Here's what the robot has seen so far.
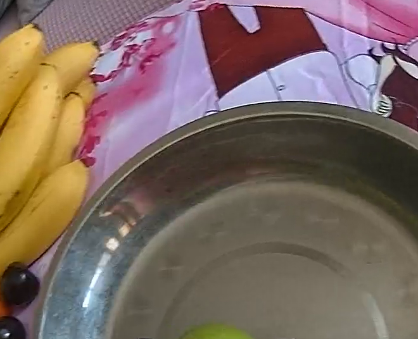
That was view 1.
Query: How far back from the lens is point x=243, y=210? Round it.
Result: Estimated at 0.20 m.
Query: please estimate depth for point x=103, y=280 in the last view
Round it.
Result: It's 0.20 m away.
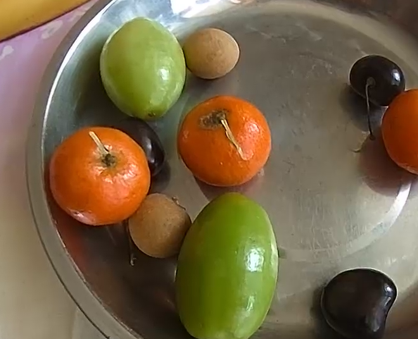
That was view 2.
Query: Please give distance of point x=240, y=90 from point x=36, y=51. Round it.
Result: The distance is about 0.12 m.
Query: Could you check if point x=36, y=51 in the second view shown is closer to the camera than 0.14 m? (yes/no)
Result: no
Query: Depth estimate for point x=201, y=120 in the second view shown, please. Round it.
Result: It's about 0.15 m away.
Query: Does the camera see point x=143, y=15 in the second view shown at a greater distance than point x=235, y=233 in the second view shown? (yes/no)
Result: yes
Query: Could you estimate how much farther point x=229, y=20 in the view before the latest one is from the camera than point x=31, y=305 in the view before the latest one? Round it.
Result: Point x=229, y=20 in the view before the latest one is farther by 0.07 m.
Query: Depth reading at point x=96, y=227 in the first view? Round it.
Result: Looks like 0.20 m.
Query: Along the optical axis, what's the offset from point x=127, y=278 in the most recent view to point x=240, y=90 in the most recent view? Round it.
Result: Point x=240, y=90 in the most recent view is 0.04 m farther back.
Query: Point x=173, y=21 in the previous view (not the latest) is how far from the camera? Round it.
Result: Its depth is about 0.33 m.
